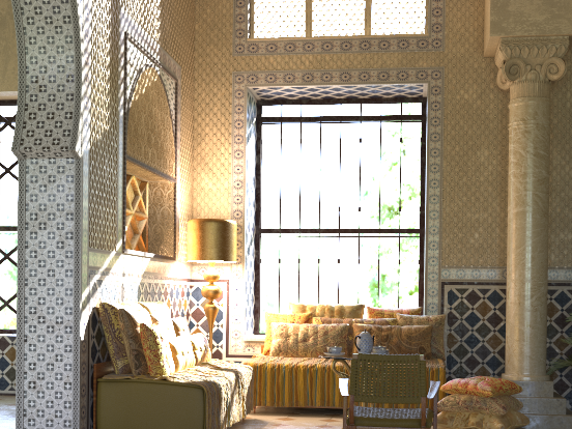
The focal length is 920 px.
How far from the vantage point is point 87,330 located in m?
9.84

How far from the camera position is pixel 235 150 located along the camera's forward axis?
14.6 metres

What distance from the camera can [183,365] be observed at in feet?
35.4

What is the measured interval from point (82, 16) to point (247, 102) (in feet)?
16.6

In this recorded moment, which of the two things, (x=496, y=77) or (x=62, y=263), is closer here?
(x=62, y=263)

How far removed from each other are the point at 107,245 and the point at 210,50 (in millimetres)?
5263

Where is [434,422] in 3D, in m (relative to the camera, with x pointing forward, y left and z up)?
(8.30, -1.37, -1.91)

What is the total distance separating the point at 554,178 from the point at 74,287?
7723 mm

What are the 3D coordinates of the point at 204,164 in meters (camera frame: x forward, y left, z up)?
(14.69, 1.29, 0.78)

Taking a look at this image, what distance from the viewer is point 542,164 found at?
13.1 meters

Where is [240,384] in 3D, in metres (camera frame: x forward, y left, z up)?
(11.32, 0.56, -2.13)

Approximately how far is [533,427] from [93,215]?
21.7 feet

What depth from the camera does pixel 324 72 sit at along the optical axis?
14551 millimetres

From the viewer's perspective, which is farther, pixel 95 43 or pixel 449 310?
pixel 449 310

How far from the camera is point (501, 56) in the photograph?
13.3 m

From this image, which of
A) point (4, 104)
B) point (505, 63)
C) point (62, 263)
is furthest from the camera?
point (4, 104)

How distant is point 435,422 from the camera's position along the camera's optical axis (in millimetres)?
8298

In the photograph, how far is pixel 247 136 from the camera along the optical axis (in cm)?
1469

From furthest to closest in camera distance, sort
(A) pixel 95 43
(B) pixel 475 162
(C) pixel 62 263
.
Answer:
(B) pixel 475 162, (A) pixel 95 43, (C) pixel 62 263

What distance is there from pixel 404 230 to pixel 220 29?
4.36 metres

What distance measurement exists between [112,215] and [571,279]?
704cm

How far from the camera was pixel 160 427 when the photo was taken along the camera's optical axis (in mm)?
9711

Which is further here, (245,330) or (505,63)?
(245,330)
